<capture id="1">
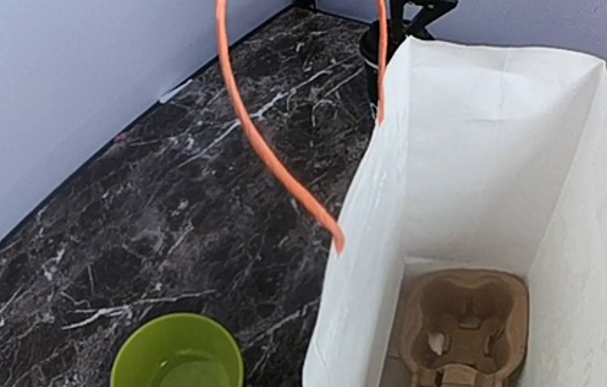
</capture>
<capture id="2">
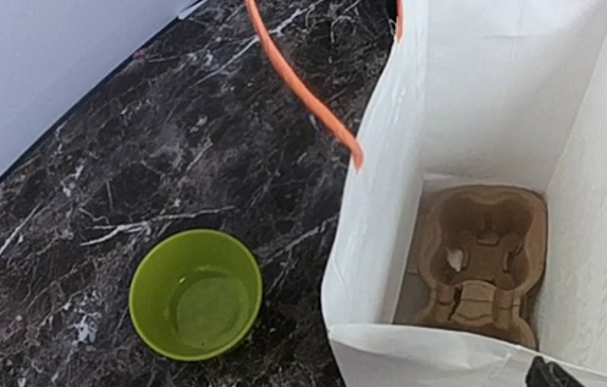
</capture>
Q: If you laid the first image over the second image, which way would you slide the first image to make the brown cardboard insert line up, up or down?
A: up
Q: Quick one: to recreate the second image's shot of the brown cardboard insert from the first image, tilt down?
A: yes
